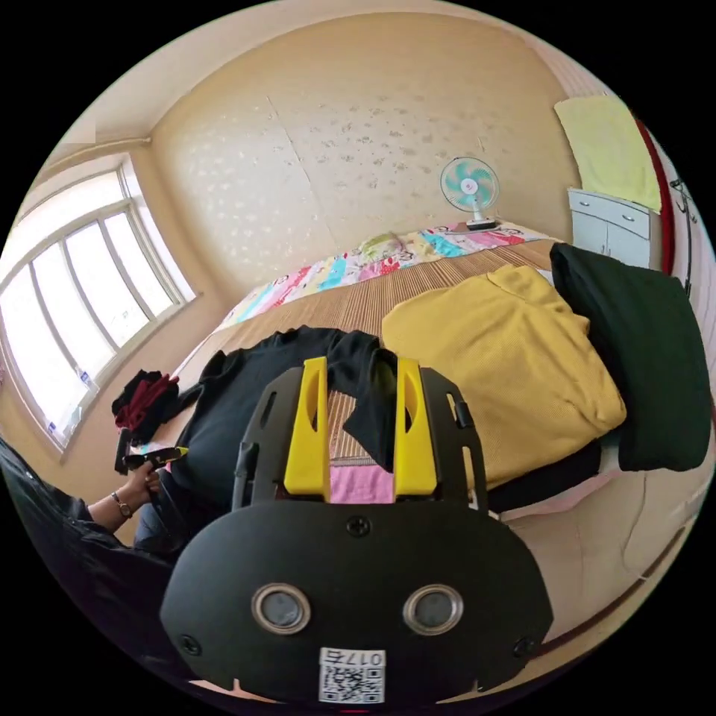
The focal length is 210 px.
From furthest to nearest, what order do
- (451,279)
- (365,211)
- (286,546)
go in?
(365,211), (451,279), (286,546)

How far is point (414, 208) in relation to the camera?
1.592 m

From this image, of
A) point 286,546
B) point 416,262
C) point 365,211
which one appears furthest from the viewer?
point 365,211

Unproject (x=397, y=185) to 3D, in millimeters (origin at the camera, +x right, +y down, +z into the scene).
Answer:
(352, -1631, 1470)

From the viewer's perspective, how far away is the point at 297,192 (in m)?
1.570

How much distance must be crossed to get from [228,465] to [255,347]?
2.066 feet

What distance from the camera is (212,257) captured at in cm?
201.2

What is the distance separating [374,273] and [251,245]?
5.397 feet

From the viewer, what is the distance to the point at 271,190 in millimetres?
1553

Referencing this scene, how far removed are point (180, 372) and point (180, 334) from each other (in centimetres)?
85.7

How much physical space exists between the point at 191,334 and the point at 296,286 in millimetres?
1420

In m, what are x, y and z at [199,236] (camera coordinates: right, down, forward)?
(-1.949, -1.579, 1.825)

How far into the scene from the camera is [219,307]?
88.92 inches

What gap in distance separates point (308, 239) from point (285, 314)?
3.943ft

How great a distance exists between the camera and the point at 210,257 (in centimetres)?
200.9

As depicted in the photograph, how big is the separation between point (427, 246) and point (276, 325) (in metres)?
1.189

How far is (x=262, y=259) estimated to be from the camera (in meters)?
2.037

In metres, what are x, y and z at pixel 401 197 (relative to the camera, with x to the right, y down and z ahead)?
(0.390, -1.540, 1.539)

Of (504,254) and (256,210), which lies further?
(256,210)

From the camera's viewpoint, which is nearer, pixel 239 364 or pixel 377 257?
pixel 239 364

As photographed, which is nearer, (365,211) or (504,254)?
(504,254)

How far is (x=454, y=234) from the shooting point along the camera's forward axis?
1390mm

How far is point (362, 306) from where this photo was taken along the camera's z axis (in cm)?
92.4
